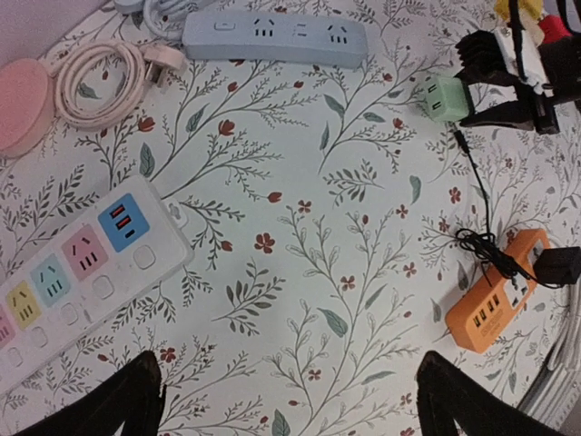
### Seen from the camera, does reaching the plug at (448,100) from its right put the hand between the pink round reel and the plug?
No.

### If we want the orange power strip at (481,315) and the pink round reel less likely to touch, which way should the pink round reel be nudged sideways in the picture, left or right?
Left.

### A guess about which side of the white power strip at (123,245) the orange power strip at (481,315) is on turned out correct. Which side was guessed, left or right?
Right.

